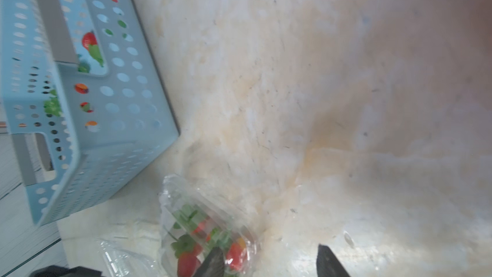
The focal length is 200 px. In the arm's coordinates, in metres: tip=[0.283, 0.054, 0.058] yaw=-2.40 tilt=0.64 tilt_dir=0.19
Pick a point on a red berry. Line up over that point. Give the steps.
Red berry: at (188, 263)
Going straight down, the gripper lands at: (309, 205)
Error right in the image: about -0.098 m
Error up in the image: about -0.064 m
Image right, in the arm's axes = (cos(yaw), sin(yaw)) = (cos(-2.40), sin(-2.40)) = (-0.737, -0.675)
Image up, in the arm's axes = (-sin(yaw), cos(yaw)) = (0.675, -0.737)
Move = error right * image right + error up * image up = -0.098 * (-0.737, -0.675) + (-0.064) * (0.675, -0.737) = (0.029, 0.113) m
Goal = tip + move = (0.283, 0.054) + (0.029, 0.113) = (0.312, 0.167) m
Length of the move = sqrt(0.029^2 + 0.113^2) = 0.117 m
Lined up to begin with (within 0.02 m)? 0.117 >= 0.02, so no
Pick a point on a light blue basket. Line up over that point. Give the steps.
Light blue basket: at (101, 155)
Going straight down, the gripper lands at: (309, 205)
Error right in the image: about -0.146 m
Error up in the image: about 0.028 m
Image right, in the arm's axes = (cos(yaw), sin(yaw)) = (cos(-2.40), sin(-2.40)) = (-0.737, -0.675)
Image up, in the arm's axes = (-sin(yaw), cos(yaw)) = (0.675, -0.737)
Move = error right * image right + error up * image up = -0.146 * (-0.737, -0.675) + 0.028 * (0.675, -0.737) = (0.127, 0.078) m
Goal = tip + move = (0.283, 0.054) + (0.127, 0.078) = (0.410, 0.132) m
Length of the move = sqrt(0.127^2 + 0.078^2) = 0.149 m
Lined up to begin with (within 0.02 m)? 0.149 >= 0.02, so no
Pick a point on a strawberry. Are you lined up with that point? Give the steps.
Strawberry: at (88, 40)
Going straight down, the gripper lands at: (309, 205)
Error right in the image: about -0.286 m
Error up in the image: about 0.138 m
Image right, in the arm's axes = (cos(yaw), sin(yaw)) = (cos(-2.40), sin(-2.40)) = (-0.737, -0.675)
Image up, in the arm's axes = (-sin(yaw), cos(yaw)) = (0.675, -0.737)
Move = error right * image right + error up * image up = -0.286 * (-0.737, -0.675) + 0.138 * (0.675, -0.737) = (0.304, 0.091) m
Goal = tip + move = (0.283, 0.054) + (0.304, 0.091) = (0.587, 0.145) m
Length of the move = sqrt(0.304^2 + 0.091^2) = 0.317 m
Lined up (within 0.02 m)? 0.317 >= 0.02, so no
